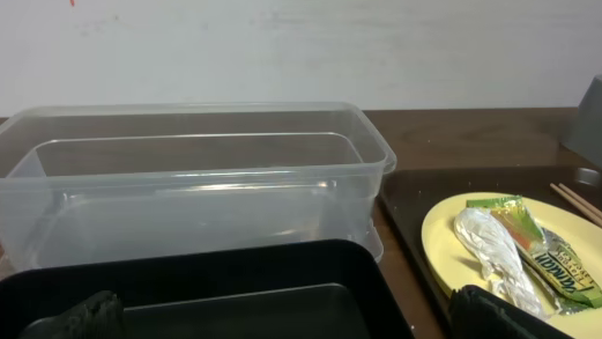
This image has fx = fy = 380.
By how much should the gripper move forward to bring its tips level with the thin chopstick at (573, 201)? Roughly 11.1 in.
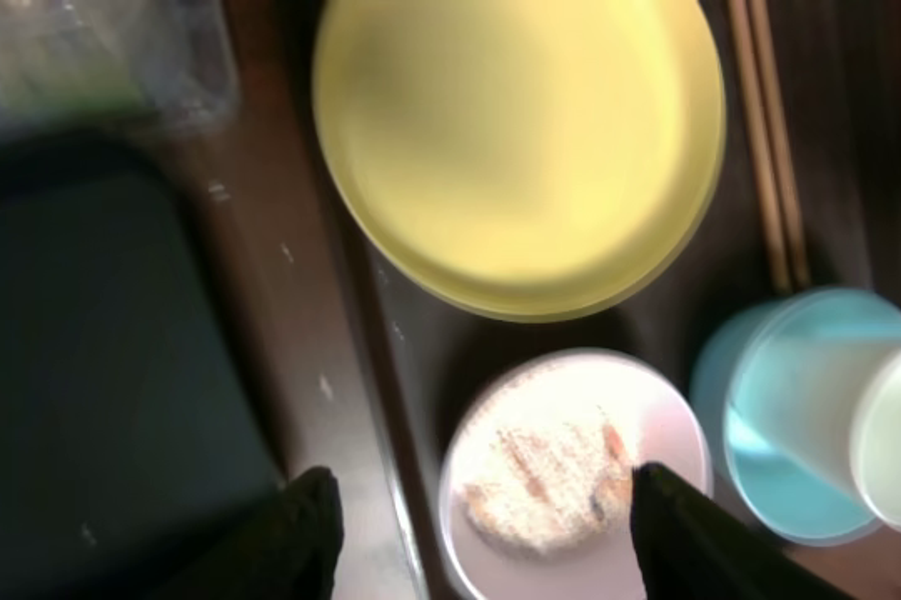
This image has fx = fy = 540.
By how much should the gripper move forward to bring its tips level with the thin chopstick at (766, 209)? Roughly 8.1 in.
